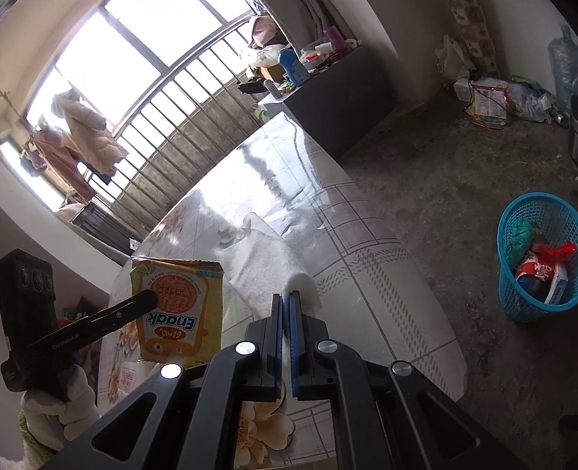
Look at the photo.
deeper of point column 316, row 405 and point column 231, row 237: point column 231, row 237
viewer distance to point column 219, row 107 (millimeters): 1967
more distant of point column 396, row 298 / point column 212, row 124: point column 212, row 124
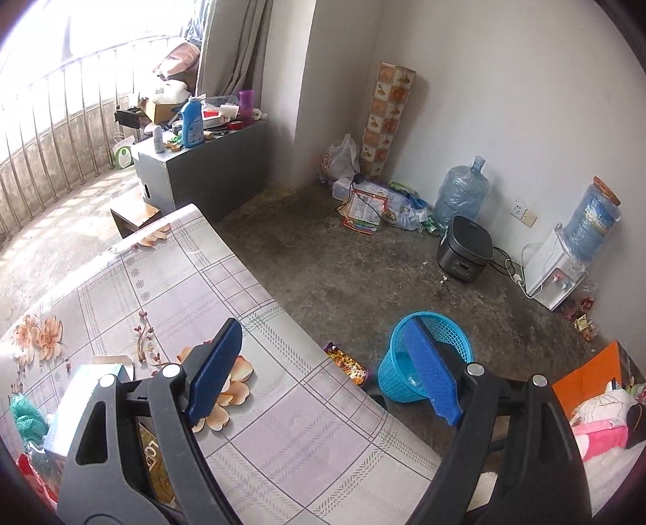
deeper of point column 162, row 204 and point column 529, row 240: point column 529, row 240
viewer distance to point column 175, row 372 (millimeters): 67
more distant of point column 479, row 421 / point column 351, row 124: point column 351, row 124
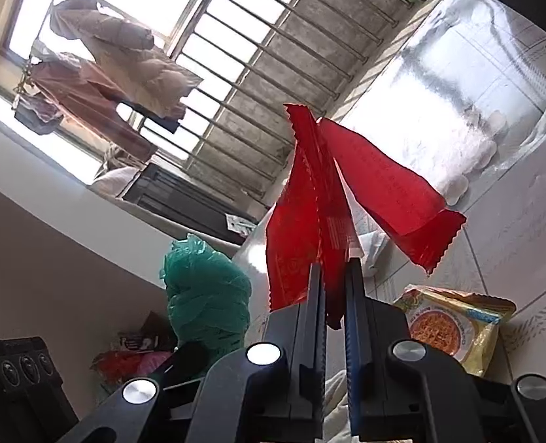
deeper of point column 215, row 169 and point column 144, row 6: point column 215, row 169
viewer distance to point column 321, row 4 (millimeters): 2085
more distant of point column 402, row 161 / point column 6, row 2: point column 6, row 2
